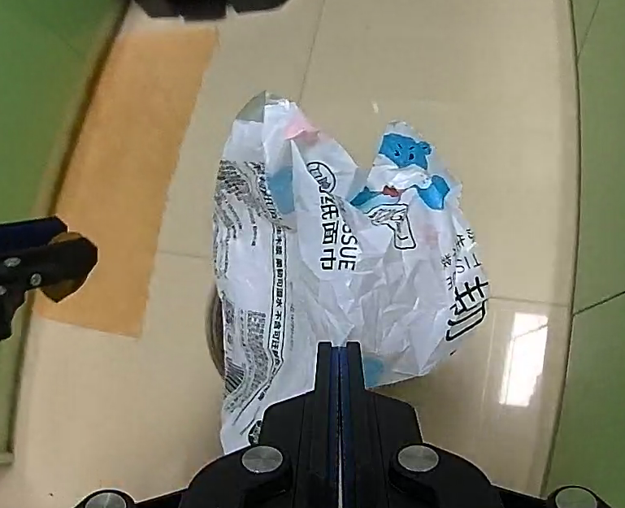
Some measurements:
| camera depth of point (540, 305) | 0.656 m |
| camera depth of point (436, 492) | 0.069 m |
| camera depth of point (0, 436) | 0.804 m |
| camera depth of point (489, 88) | 0.747 m |
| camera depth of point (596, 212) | 0.539 m |
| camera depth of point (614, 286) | 0.440 m |
